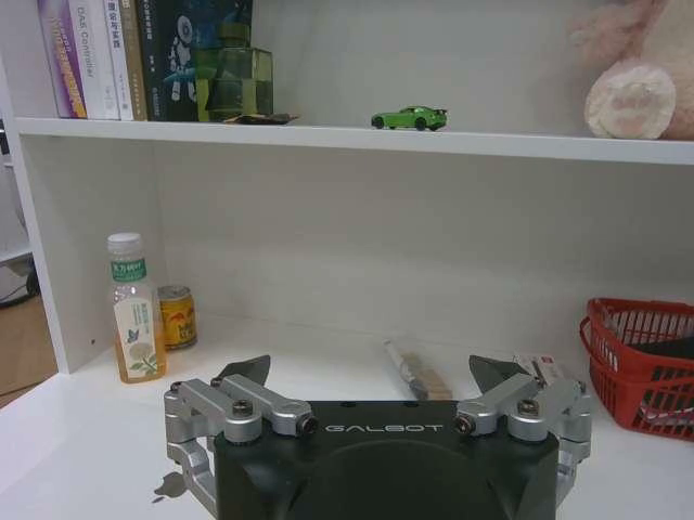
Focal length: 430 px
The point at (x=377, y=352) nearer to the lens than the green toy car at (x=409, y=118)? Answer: no
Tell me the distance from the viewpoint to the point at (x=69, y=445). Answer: 45.9 centimeters
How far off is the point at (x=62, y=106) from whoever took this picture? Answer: 53.8 centimeters
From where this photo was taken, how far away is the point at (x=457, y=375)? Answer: 63.1 centimeters
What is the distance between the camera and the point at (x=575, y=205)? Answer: 60.6 centimeters
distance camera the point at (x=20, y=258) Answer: 245.7 centimeters
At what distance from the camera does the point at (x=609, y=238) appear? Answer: 60.9 centimeters
